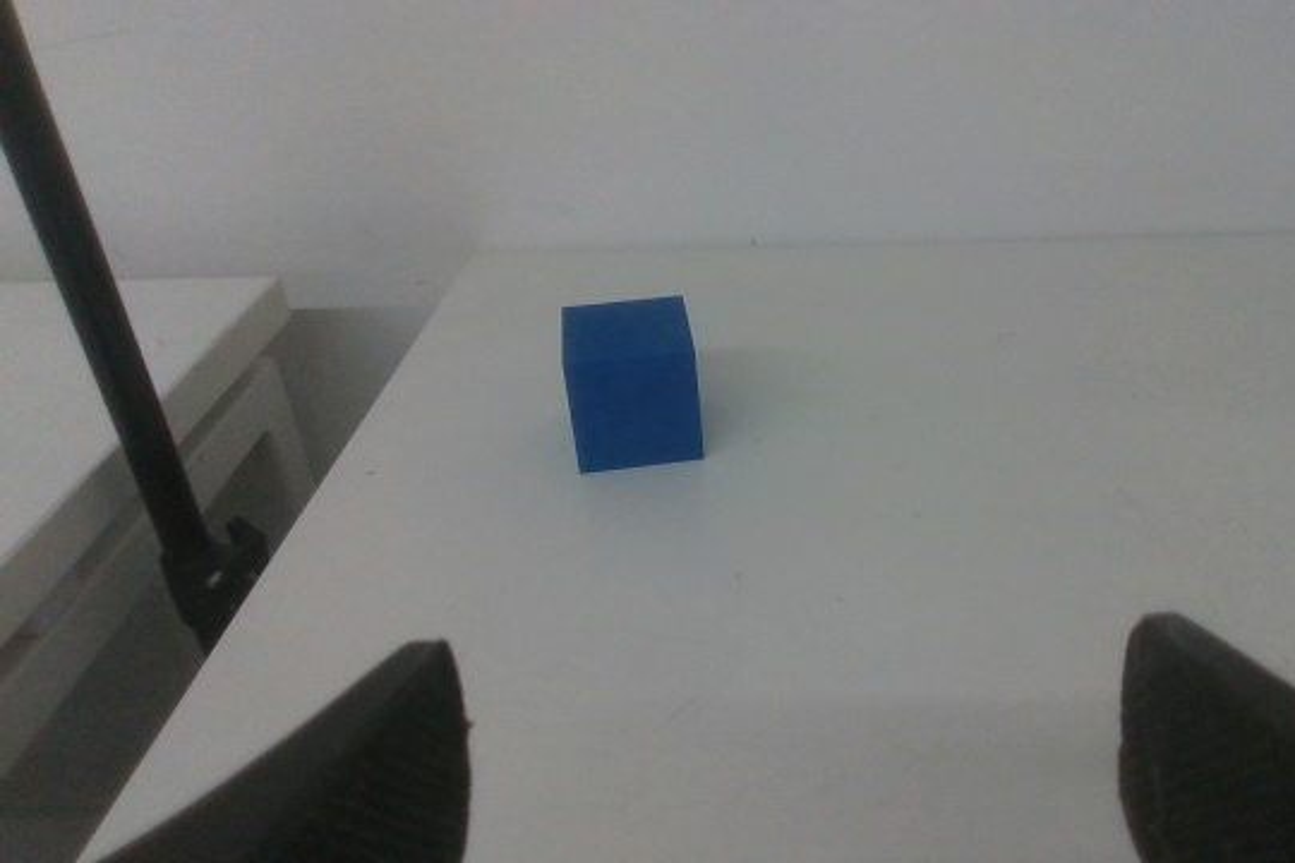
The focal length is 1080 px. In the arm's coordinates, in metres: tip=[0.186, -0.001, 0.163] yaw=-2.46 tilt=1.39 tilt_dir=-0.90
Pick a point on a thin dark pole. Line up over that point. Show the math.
Thin dark pole: at (34, 145)
Where the gripper would land: below the image
Offset right in the image ≈ -0.270 m
Offset up in the image ≈ 0.315 m
Image right, in the arm's axes = (cos(yaw), sin(yaw)) = (cos(-2.46), sin(-2.46)) = (-0.777, -0.630)
Image up, in the arm's axes = (-sin(yaw), cos(yaw)) = (0.630, -0.777)
Move = offset right × image right + offset up × image up = -0.270 × (-0.777, -0.630) + 0.315 × (0.630, -0.777) = (0.408, -0.075) m
Goal = tip + move = (0.186, -0.001) + (0.408, -0.075) = (0.594, -0.076) m
Length of the move = √(0.408² + (-0.075)²) = 0.415 m
Lined up to begin with (within 0.02 m)? 0.415 ≥ 0.02, so no
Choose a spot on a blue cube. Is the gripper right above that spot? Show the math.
Blue cube: at (631, 360)
Where the gripper would land: below the image
Offset right in the image ≈ -0.055 m
Offset up in the image ≈ 0.289 m
Image right, in the arm's axes = (cos(yaw), sin(yaw)) = (cos(-2.46), sin(-2.46)) = (-0.777, -0.630)
Image up, in the arm's axes = (-sin(yaw), cos(yaw)) = (0.630, -0.777)
Move = offset right × image right + offset up × image up = -0.055 × (-0.777, -0.630) + 0.289 × (0.630, -0.777) = (0.225, -0.190) m
Goal = tip + move = (0.186, -0.001) + (0.225, -0.190) = (0.411, -0.191) m
Length of the move = √(0.225² + (-0.190)²) = 0.294 m
Lined up (within 0.02 m)? 0.294 ≥ 0.02, so no
